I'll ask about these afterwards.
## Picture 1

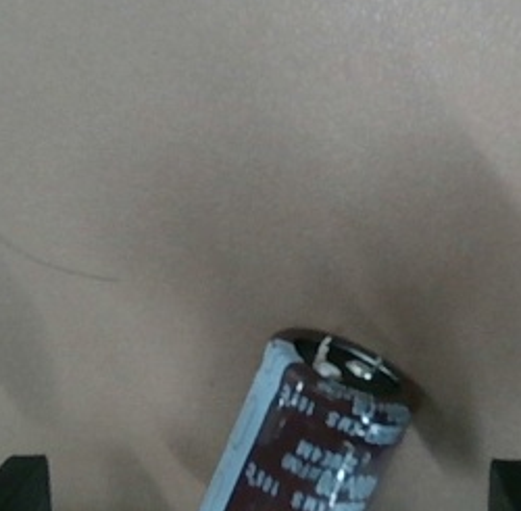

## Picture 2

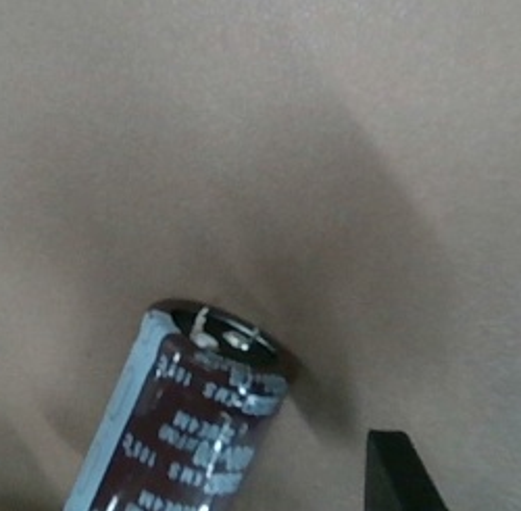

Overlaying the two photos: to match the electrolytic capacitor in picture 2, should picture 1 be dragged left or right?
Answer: Left
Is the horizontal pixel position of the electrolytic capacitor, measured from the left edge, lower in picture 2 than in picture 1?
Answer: Yes
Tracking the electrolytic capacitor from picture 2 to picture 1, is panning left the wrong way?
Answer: Yes
